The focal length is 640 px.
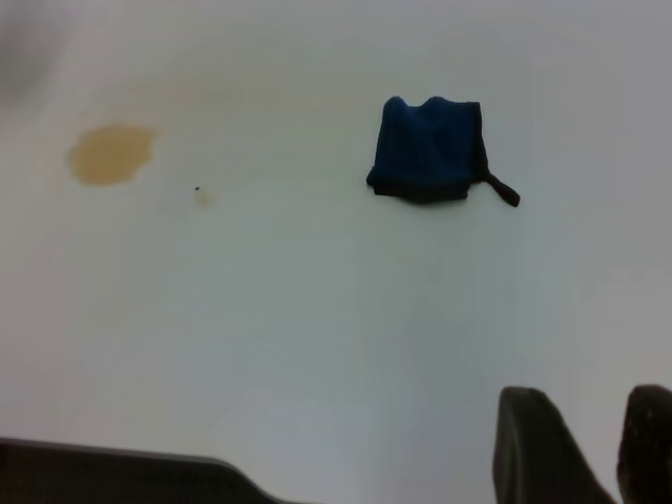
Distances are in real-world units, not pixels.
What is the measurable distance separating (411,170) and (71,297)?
0.32 metres

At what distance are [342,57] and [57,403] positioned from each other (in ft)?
1.46

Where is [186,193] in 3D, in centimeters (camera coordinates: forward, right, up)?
(59.6, -13.4, 5.9)

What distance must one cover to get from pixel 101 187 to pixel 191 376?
0.22m

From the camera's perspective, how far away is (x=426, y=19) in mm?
725

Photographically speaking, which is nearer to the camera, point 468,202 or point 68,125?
point 468,202

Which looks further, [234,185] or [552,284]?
[234,185]

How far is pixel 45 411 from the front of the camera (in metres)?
0.48

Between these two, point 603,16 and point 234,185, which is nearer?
point 234,185

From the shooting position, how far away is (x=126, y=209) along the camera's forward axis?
58.7cm

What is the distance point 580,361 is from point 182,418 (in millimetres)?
304

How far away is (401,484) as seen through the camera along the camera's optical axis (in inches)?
17.57

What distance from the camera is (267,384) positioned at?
19.29 inches

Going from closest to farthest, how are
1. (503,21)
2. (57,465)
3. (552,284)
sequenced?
(57,465), (552,284), (503,21)

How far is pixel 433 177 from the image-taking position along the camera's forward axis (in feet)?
1.90

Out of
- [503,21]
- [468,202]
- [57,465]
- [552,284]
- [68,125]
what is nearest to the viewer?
[57,465]

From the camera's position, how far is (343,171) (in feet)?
1.99

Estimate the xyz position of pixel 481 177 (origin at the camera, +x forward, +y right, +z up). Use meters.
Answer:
(0.592, 0.140, 0.074)

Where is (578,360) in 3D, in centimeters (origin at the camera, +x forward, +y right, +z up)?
(49.3, 19.0, -7.9)

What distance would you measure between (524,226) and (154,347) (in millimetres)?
330

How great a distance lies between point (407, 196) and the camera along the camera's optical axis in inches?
22.95

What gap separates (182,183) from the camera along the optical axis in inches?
23.73

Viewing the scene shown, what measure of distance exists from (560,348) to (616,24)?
414 millimetres
